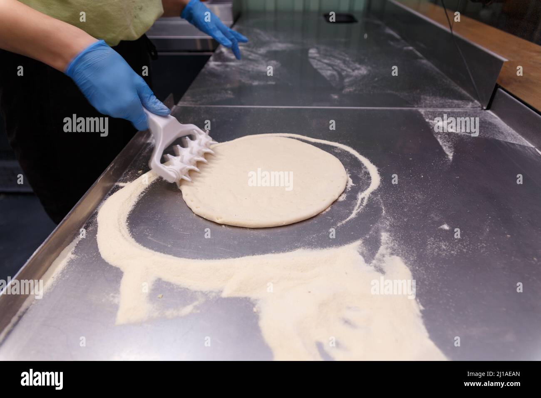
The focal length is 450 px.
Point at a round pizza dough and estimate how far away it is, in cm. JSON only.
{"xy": [264, 182], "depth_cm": 75.8}
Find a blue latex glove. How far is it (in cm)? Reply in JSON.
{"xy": [113, 85], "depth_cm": 72.4}
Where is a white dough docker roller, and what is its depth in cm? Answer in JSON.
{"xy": [182, 154], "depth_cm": 78.3}
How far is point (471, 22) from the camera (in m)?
1.084
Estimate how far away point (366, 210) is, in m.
0.699
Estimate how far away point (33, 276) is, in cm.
57.1
